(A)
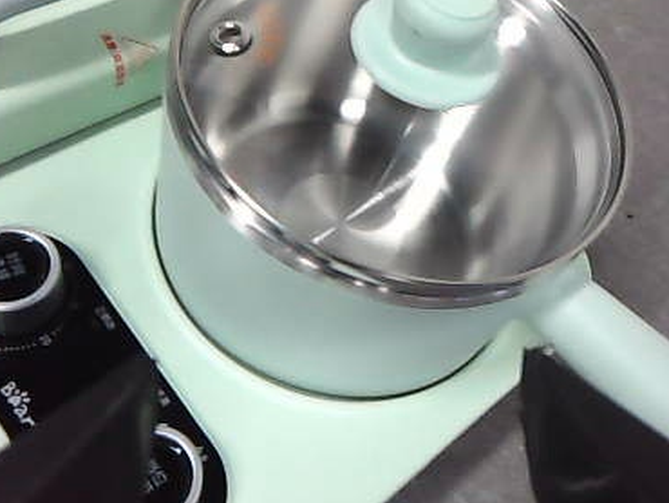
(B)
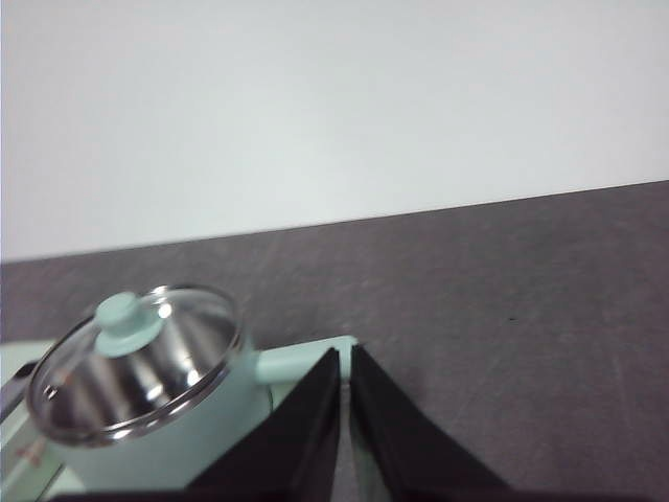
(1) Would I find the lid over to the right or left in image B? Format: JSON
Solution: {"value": "left"}
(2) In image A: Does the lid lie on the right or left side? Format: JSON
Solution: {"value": "right"}
